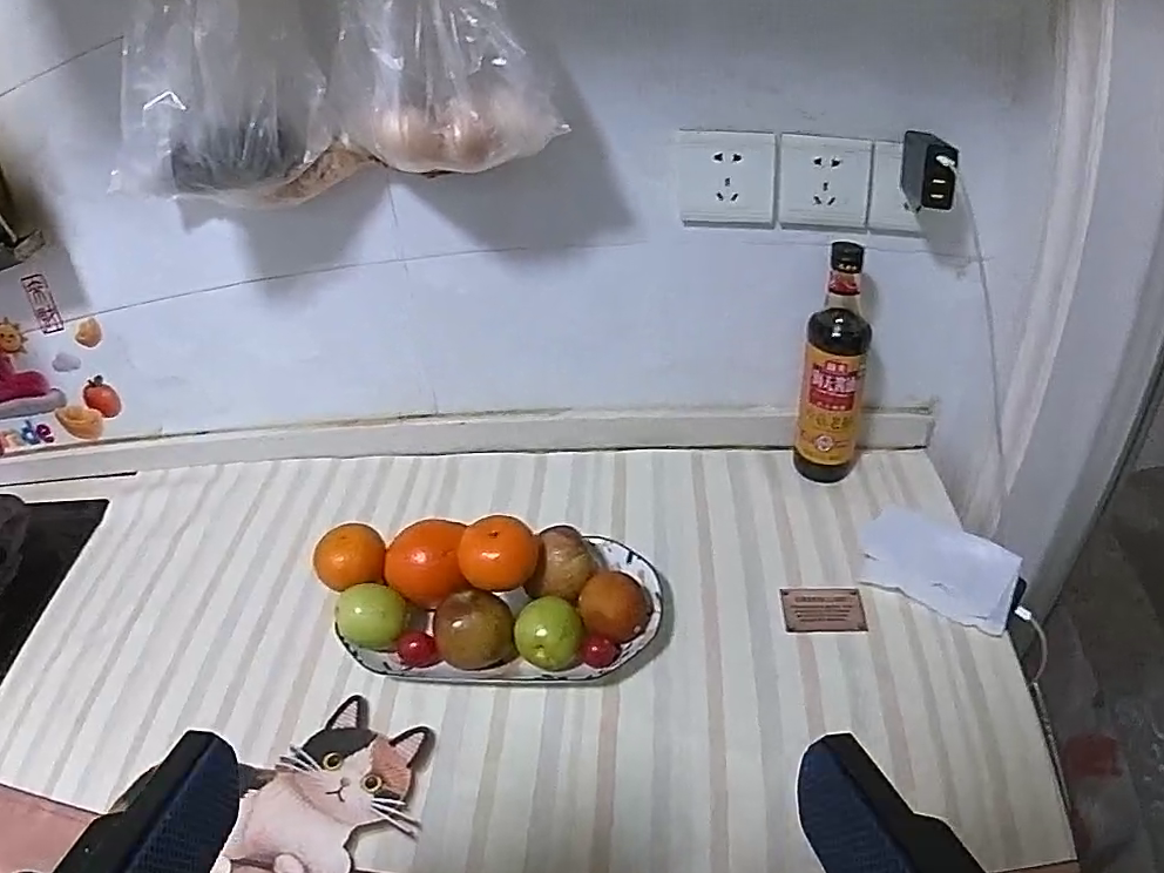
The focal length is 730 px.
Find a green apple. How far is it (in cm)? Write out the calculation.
Pixel: (550, 631)
Edge pixels: (539, 667), (558, 597)
Size in the image = √((558 − 539)² + (667 − 597)²) = 73 px
Real size ≈ 5.6 cm
Distance = focal length × real size ÷ size in the image = 730 × 5.6 ÷ 73 = 56.0 cm
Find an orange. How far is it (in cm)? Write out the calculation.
Pixel: (498, 552)
Edge pixels: (458, 553), (539, 553)
Size in the image = 539 − 458 = 81 px
Real size ≈ 6.3 cm
Distance = focal length × real size ÷ size in the image = 730 × 6.3 ÷ 81 = 56.8 cm
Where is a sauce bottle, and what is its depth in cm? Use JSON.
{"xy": [837, 330], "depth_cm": 60.0}
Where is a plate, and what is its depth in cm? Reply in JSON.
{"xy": [635, 562], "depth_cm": 62.3}
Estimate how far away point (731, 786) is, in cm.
48.6
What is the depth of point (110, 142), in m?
0.57
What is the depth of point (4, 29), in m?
0.47
